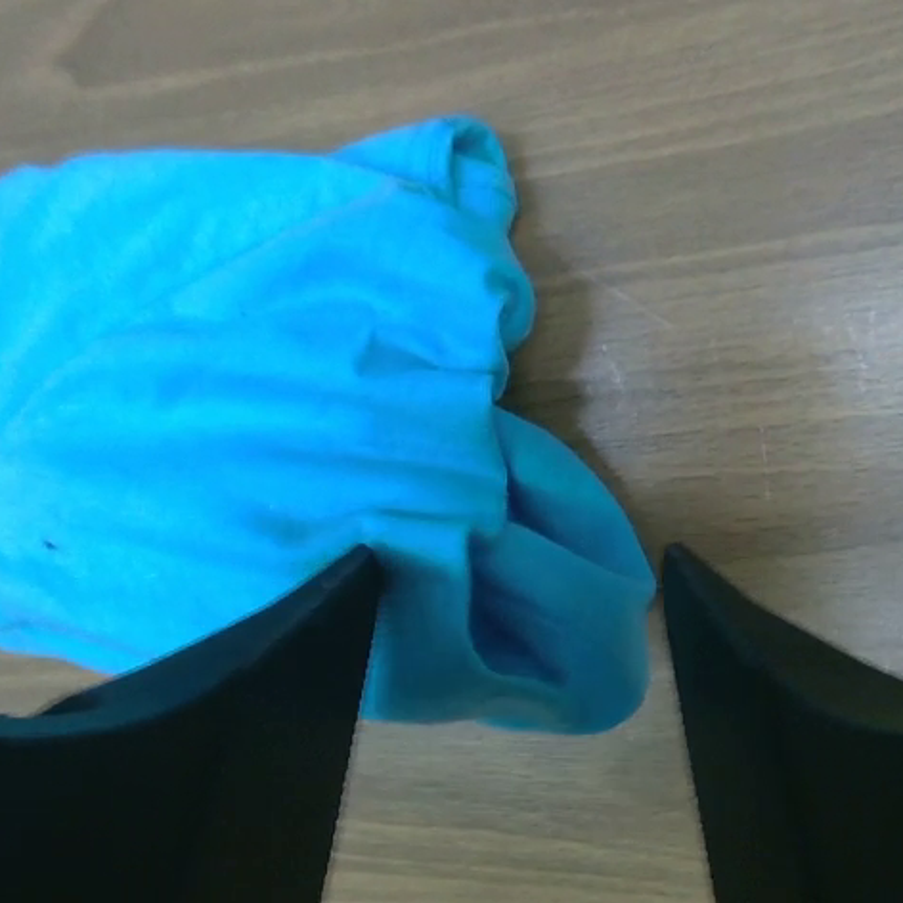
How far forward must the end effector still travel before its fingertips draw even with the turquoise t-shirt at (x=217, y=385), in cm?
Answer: 3.1 centimeters
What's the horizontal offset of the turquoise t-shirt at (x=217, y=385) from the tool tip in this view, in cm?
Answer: left: 6.1 centimeters
